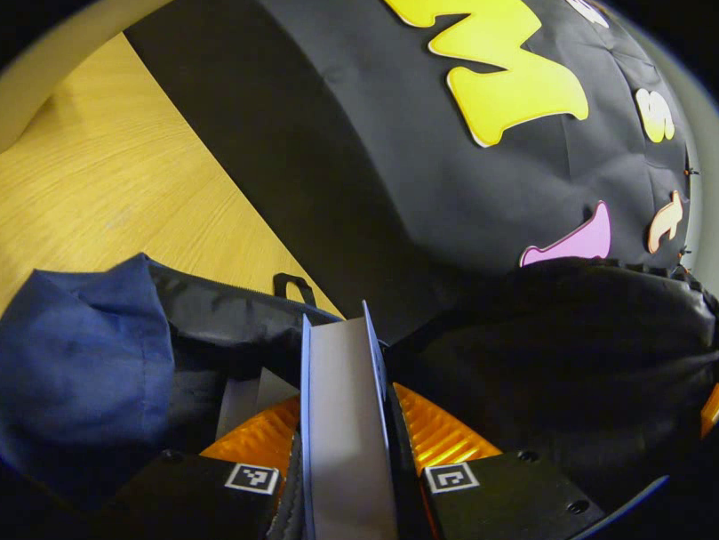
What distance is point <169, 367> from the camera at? Depth: 107 millimetres.
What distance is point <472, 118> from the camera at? Depth: 320 millimetres.
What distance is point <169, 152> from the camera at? Depth: 237 millimetres.
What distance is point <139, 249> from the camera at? Depth: 163 millimetres.
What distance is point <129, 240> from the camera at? Depth: 156 millimetres.
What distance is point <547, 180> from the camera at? Depth: 379 millimetres.
